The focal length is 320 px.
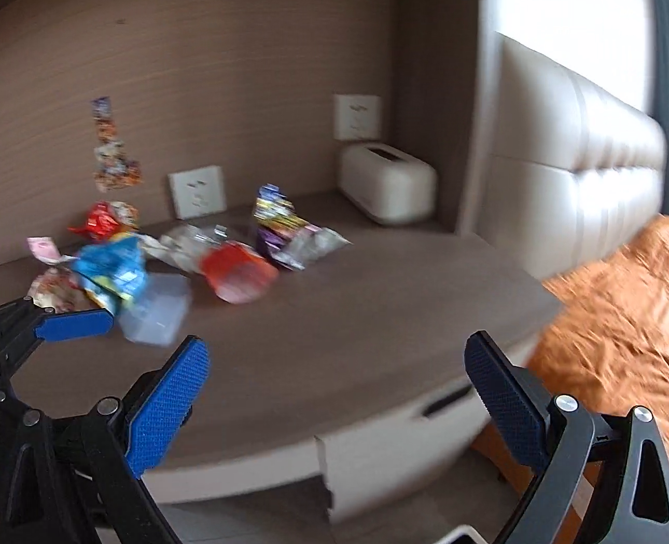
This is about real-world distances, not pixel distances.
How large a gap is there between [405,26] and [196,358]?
0.567 meters

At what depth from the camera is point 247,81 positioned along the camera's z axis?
42.2 centimetres

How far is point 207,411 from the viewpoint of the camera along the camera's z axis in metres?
0.226

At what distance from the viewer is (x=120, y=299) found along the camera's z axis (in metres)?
0.269

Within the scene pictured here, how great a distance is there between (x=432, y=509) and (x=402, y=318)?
81.0 cm

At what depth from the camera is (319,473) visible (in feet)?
1.063

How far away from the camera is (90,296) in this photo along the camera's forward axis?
0.836 ft

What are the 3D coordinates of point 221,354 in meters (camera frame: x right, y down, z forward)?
(-0.105, 0.077, 0.277)

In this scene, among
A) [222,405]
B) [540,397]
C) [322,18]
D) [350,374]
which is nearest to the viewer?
[540,397]

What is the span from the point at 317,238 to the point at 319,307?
8.8 centimetres

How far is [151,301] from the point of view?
0.319 m

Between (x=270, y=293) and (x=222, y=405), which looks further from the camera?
(x=270, y=293)

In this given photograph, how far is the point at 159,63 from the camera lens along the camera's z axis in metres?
0.351

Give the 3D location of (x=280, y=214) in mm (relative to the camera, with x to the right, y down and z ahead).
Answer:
(-68, -72, 392)

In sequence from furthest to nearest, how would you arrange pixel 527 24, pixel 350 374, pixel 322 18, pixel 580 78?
1. pixel 580 78
2. pixel 527 24
3. pixel 322 18
4. pixel 350 374

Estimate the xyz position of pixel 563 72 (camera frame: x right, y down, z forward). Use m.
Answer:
(0.551, -0.465, 0.496)

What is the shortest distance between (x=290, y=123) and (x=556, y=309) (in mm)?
486

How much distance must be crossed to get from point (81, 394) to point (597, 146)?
1.110 m

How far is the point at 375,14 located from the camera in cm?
41.8

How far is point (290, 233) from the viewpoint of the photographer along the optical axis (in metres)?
0.374

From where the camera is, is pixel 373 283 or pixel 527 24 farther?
pixel 527 24

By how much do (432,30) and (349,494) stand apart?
0.759 meters

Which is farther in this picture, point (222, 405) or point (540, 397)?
point (222, 405)
